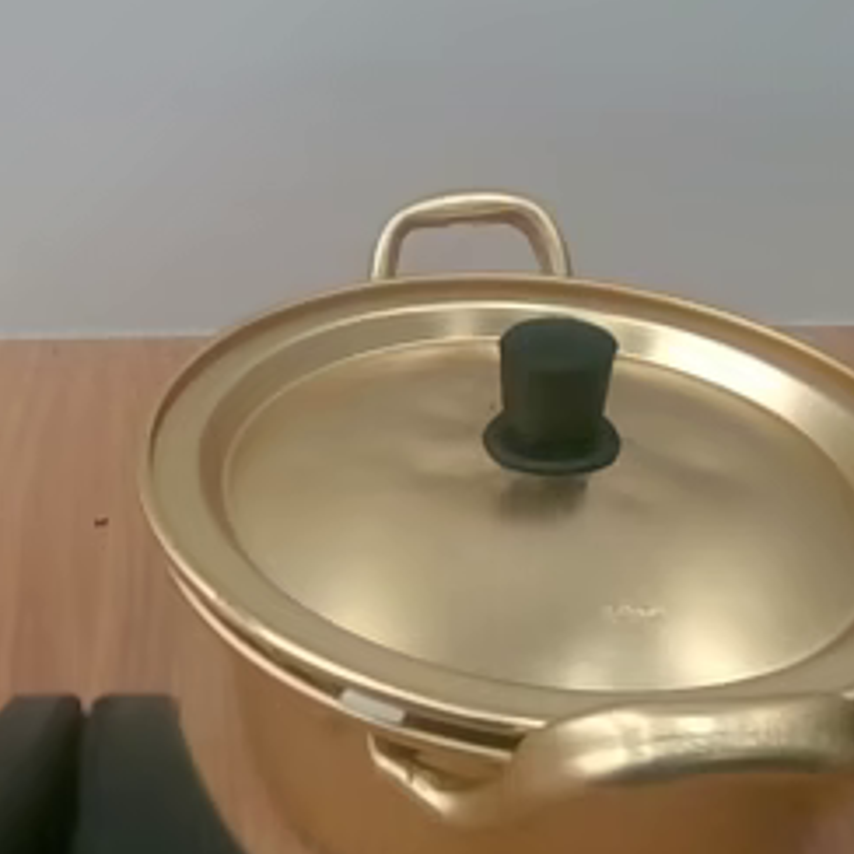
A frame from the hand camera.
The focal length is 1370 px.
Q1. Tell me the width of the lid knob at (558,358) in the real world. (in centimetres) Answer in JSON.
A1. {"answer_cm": 2.1}

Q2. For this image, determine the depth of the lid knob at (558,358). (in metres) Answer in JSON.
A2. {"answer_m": 0.269}

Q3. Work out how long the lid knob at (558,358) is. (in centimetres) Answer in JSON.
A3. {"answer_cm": 3.1}

